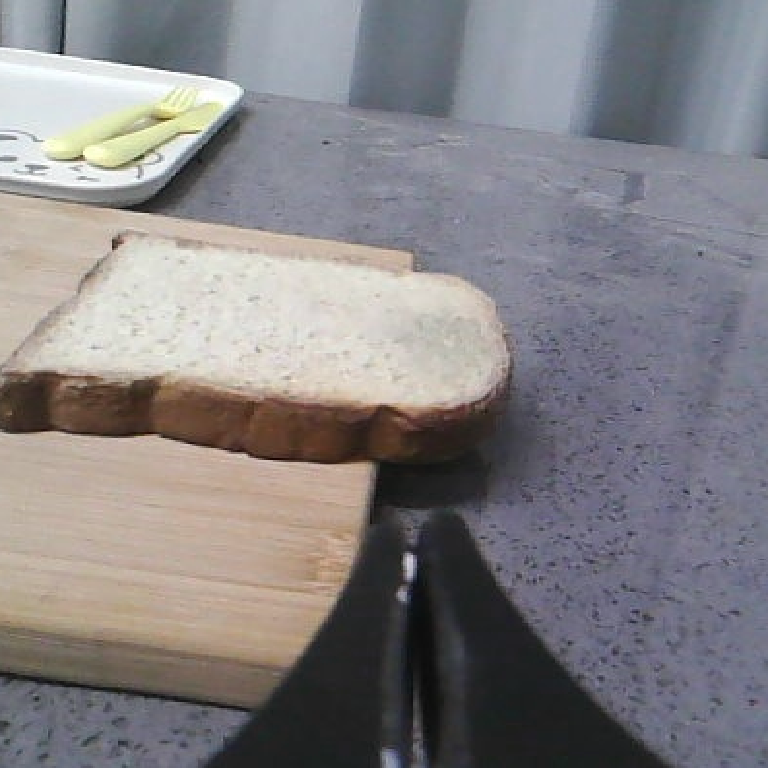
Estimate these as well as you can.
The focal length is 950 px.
Operator: If the gripper moves 50 mm forward, will its fingertips overshoot the wooden board at column 148, row 565?
Robot: nope
Operator: Which side is the bread on compared to the wooden board at column 148, row 565 in the image, right or left?
Robot: right
Operator: Tell me whether the wooden board at column 148, row 565 needs to go down or up in the image to reach the bread.
Robot: up
